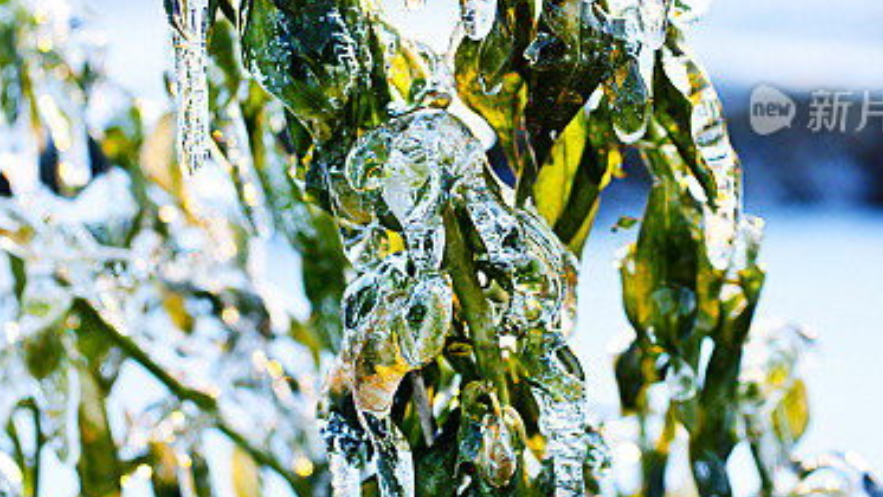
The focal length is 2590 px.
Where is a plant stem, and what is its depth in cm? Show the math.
Pixel: (474, 306)
Edge pixels: (443, 209), (503, 403)
Span in pixels = √((503 - 443)² + (403 - 209)²) = 203 px
True span ≈ 3.7 cm
Depth = focal length × true span / span in pixels = 2590 × 3.7 / 203 = 47.2 cm
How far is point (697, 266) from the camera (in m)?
0.526
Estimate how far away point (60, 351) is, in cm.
58.5
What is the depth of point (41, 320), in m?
0.580
